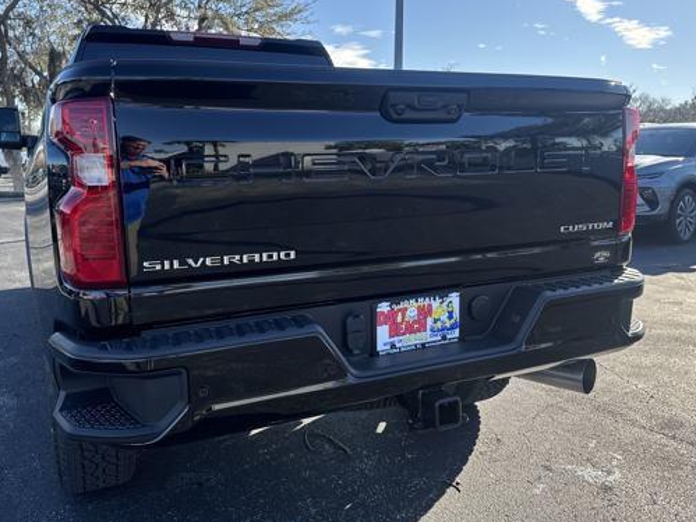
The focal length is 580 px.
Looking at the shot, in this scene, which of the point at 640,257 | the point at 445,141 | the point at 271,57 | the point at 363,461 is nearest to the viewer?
the point at 445,141

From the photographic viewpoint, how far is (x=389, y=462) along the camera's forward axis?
3.01 m

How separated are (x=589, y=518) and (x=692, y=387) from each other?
1.87 metres

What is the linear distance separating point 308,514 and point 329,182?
148cm

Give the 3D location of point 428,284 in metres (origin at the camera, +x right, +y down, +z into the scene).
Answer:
(0.35, 0.10, 2.47)

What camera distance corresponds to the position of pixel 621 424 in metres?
3.37

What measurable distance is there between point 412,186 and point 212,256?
841 mm

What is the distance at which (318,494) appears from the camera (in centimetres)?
274

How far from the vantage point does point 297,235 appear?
6.98 feet

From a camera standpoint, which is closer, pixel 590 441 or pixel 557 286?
pixel 557 286

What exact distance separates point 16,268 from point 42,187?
6.46 meters

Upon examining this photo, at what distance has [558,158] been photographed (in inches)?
103

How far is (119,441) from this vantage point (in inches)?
75.9

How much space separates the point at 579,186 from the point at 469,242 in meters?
0.66

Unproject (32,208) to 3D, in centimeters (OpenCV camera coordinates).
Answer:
(-159, -27, 293)

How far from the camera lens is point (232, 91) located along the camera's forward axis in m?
1.96

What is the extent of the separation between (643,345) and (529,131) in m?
2.95

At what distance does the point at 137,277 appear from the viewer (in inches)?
75.4

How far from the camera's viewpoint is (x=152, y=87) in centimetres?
185

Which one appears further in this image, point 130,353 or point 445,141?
point 445,141

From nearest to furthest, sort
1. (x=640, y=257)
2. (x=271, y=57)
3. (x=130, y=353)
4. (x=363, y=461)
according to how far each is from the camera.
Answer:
(x=130, y=353), (x=363, y=461), (x=271, y=57), (x=640, y=257)

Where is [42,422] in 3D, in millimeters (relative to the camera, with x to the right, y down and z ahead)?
(-1815, 955, 3500)

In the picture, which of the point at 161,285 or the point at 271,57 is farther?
the point at 271,57
